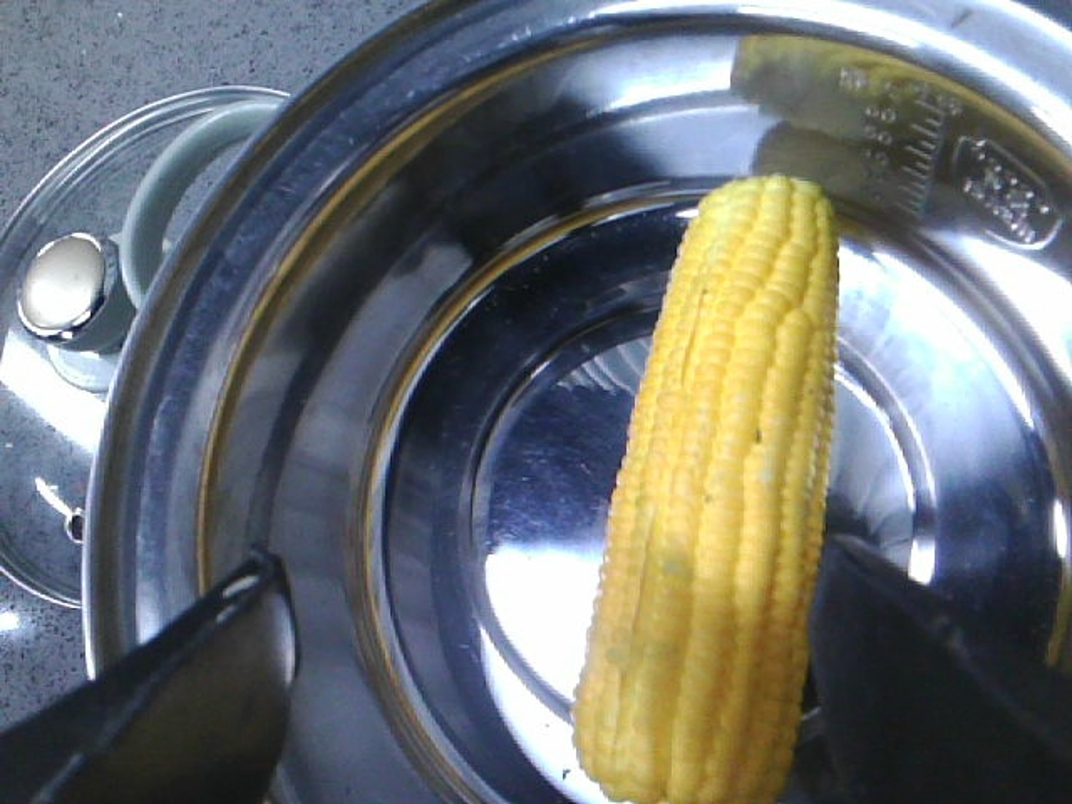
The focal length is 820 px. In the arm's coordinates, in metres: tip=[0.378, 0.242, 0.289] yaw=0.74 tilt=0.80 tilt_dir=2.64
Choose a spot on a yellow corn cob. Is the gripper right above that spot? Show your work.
Yellow corn cob: pixel (687, 711)
Going straight down, the gripper lands at: (641, 641)
Error right in the picture ≈ 0.008 m
Error up in the picture ≈ -0.014 m
Picture right, in the arm's axes = (cos(yaw), sin(yaw)) = (cos(0.74), sin(0.74)) = (0.738, 0.674)
Picture up, in the arm's axes = (-sin(yaw), cos(yaw)) = (-0.674, 0.738)
Move = error right · picture right + error up · picture up = 0.008 · (0.738, 0.674) + (-0.014) · (-0.674, 0.738) = (0.015, -0.005) m
Goal = tip + move = (0.378, 0.242) + (0.015, -0.005) = (0.393, 0.237) m
Length of the move = √(0.015² + (-0.005)²) = 0.016 m
Lined up (within 0.02 m)? 0.016 < 0.02, so yes
